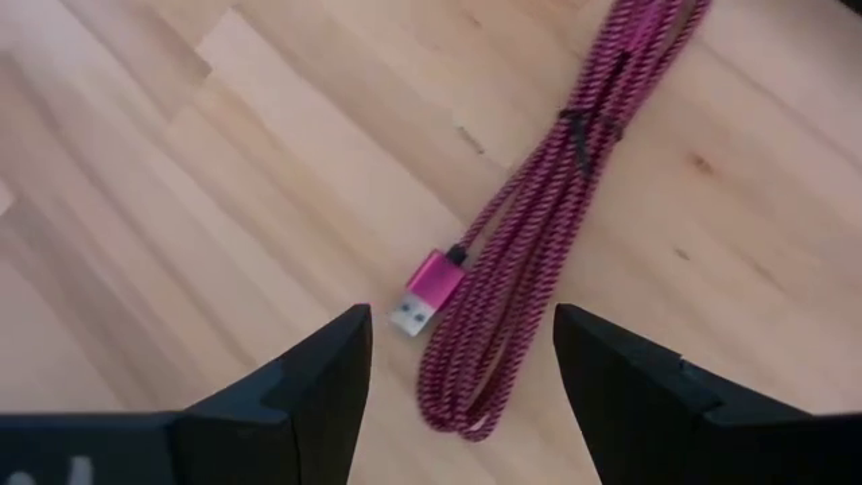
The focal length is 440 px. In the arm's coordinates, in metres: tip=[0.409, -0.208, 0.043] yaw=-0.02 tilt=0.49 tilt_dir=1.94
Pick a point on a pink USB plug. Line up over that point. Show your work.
Pink USB plug: pixel (435, 280)
Going straight down, the gripper lands at: (480, 311)
Error right in the picture ≈ -0.015 m
Error up in the picture ≈ 0.010 m
Picture right, in the arm's axes = (cos(yaw), sin(yaw)) = (cos(-0.02), sin(-0.02)) = (1.000, -0.020)
Picture up, in the arm's axes = (-sin(yaw), cos(yaw)) = (0.020, 1.000)
Move = error right × picture right + error up × picture up = -0.015 × (1.000, -0.020) + 0.010 × (0.020, 1.000) = (-0.015, 0.010) m
New position = tip + move = (0.409, -0.208) + (-0.015, 0.010) = (0.394, -0.198) m
Length of the move = √((-0.015)² + 0.010²) = 0.018 m
Lined up already (within 0.02 m)? 0.018 < 0.02, so yes
